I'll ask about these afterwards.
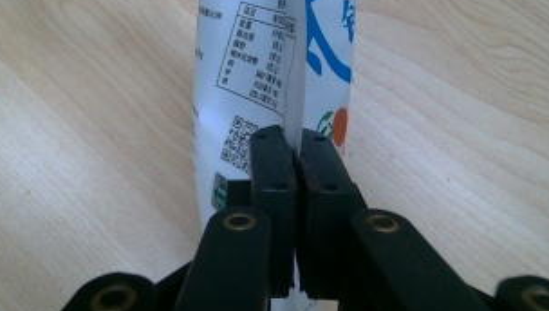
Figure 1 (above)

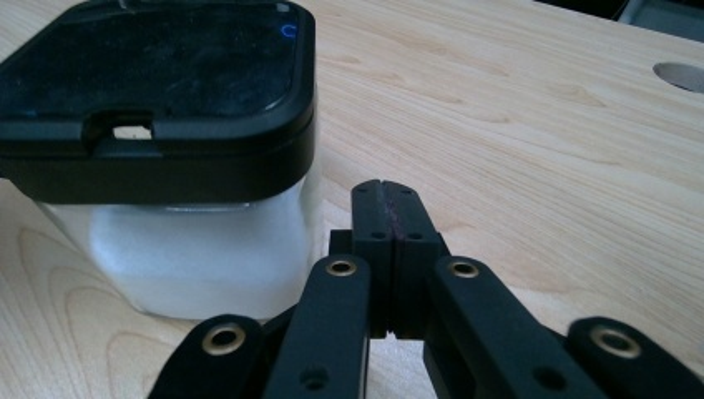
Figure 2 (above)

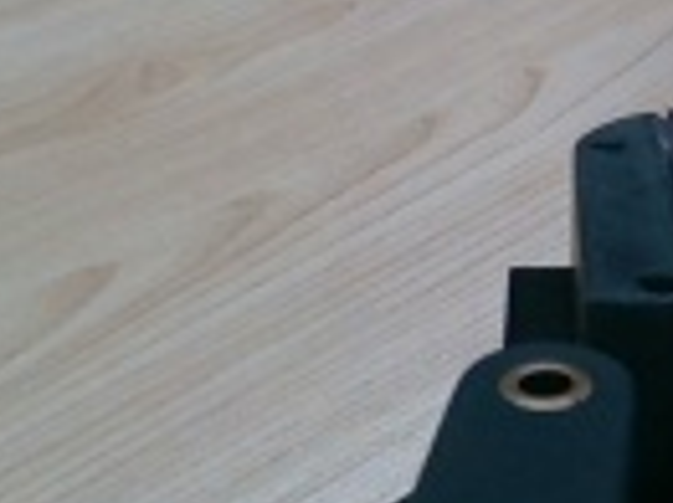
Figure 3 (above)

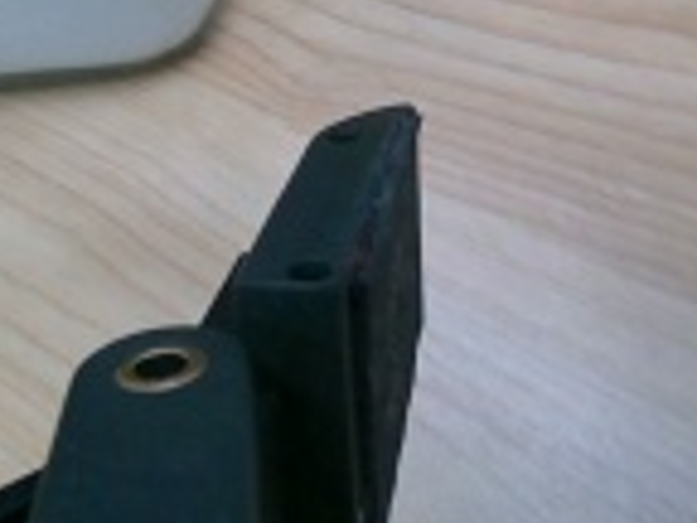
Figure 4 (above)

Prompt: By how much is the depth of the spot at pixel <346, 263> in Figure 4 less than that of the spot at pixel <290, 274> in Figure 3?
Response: 16.9 centimetres.

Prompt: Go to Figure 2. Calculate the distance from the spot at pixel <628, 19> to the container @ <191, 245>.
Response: 160.2 centimetres.

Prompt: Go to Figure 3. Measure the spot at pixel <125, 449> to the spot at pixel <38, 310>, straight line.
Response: 4.2 centimetres.

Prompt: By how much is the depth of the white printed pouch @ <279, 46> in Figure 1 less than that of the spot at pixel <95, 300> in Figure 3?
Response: 14.1 centimetres.

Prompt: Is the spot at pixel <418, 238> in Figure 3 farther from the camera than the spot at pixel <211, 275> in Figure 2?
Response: Yes.

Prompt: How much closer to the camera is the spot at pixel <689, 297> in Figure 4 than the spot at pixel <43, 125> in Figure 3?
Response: 13.4 centimetres.

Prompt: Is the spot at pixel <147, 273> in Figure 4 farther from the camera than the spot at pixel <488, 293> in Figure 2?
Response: Yes.

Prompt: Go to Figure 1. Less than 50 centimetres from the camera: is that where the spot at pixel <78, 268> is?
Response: Yes.

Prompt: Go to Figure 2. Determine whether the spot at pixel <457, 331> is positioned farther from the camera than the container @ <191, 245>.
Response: No.

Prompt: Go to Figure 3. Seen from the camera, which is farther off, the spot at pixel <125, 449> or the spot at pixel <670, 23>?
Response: The spot at pixel <670, 23>.

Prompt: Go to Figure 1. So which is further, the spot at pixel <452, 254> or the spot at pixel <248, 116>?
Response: The spot at pixel <452, 254>.

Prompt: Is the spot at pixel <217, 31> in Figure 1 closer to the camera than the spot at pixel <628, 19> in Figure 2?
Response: Yes.

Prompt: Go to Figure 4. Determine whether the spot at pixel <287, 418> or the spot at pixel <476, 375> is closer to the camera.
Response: The spot at pixel <287, 418>.

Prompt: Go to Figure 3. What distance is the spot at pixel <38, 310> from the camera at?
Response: 24.5 centimetres.

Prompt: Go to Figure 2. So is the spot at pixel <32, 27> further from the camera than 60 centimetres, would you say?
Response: No.

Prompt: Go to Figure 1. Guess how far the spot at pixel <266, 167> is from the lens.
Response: 8.6 centimetres.

